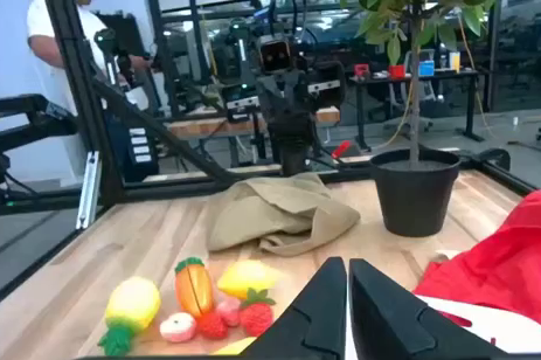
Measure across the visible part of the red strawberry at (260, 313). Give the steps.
Actual size ≈ 3.0 cm
Edge pixels: (241, 310), (272, 315)
Size in pixels = √((272 − 241)² + (315 − 310)²) = 31 px
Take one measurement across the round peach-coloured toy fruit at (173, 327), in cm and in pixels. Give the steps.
Actual size ≈ 3.2 cm
Edge pixels: (160, 327), (195, 327)
Size in pixels = 195 − 160 = 35 px
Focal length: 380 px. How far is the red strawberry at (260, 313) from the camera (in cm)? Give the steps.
Depth = focal length × actual size / size in pixels = 380 × 3.0 / 31 = 36.8 cm
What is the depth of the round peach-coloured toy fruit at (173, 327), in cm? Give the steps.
Depth = focal length × actual size / size in pixels = 380 × 3.2 / 35 = 34.7 cm
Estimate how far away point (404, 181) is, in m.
0.470
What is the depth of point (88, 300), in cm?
43.0
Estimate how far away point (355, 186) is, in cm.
72.5
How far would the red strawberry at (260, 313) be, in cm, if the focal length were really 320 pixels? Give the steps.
Depth = focal length × actual size / size in pixels = 320 × 3.0 / 31 = 31.0 cm
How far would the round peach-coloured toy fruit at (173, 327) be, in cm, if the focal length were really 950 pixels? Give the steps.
Depth = focal length × actual size / size in pixels = 950 × 3.2 / 35 = 86.9 cm
